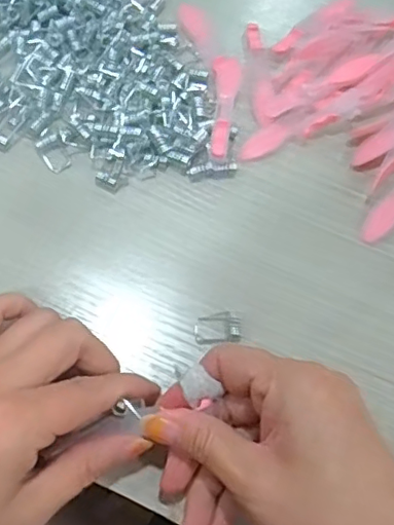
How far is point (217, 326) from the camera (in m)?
0.30
